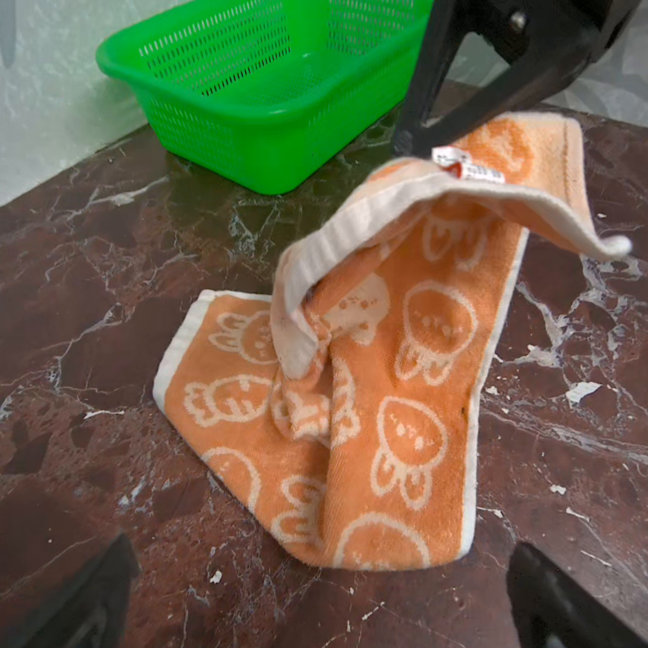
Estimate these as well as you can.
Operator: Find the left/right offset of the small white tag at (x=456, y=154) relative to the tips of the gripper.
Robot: 6.4 cm to the right
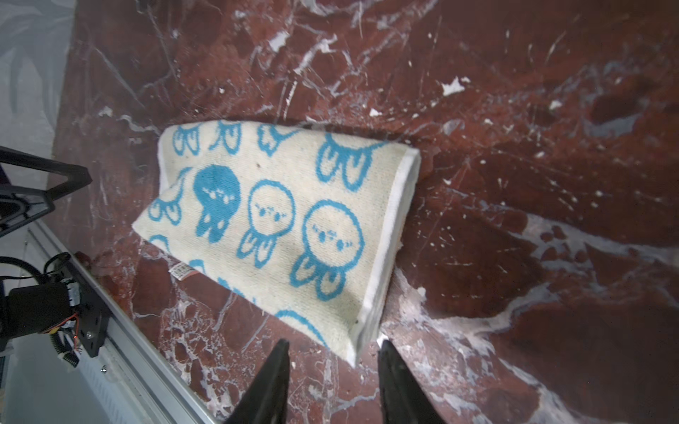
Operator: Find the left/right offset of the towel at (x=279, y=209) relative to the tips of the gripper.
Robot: 3.8 cm to the left
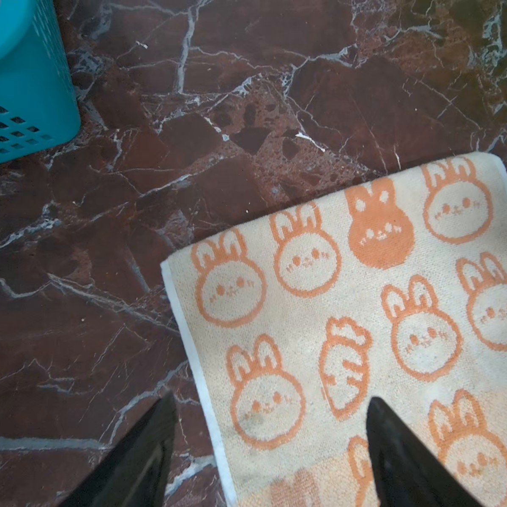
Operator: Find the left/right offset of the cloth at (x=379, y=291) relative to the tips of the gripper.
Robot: 8.3 cm to the right
